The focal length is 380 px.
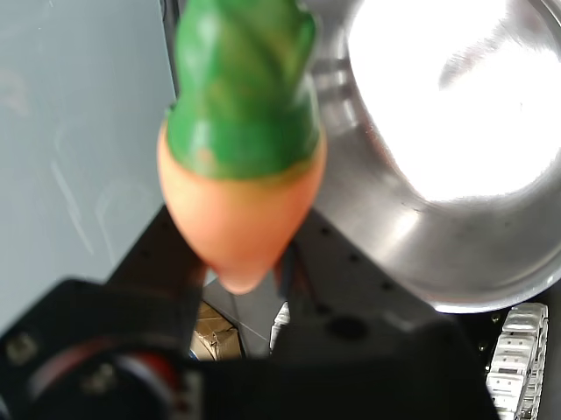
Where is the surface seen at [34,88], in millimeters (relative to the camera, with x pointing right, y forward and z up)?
(-255, 319, 134)

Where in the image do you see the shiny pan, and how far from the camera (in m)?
[456, 219], 0.249 m

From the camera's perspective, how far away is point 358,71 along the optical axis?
26.3 centimetres

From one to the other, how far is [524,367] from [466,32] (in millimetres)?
227

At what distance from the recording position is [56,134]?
34.6 centimetres

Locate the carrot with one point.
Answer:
(241, 114)

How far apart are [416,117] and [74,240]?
379mm

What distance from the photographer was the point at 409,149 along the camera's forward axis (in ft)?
0.88

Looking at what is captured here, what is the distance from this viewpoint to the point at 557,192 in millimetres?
179

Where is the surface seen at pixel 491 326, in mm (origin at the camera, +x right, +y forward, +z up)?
(168, 237, -88)

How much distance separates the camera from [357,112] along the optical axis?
0.907 ft

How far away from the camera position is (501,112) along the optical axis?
206mm

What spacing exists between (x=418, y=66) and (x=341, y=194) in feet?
0.36

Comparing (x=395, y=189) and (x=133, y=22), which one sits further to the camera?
(x=133, y=22)

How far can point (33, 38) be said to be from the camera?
306 millimetres

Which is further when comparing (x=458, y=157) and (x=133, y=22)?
(x=133, y=22)

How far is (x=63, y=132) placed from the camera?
35.1cm

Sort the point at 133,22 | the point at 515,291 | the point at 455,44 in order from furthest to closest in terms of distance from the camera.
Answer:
the point at 133,22 → the point at 455,44 → the point at 515,291

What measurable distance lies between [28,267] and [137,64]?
27.0cm
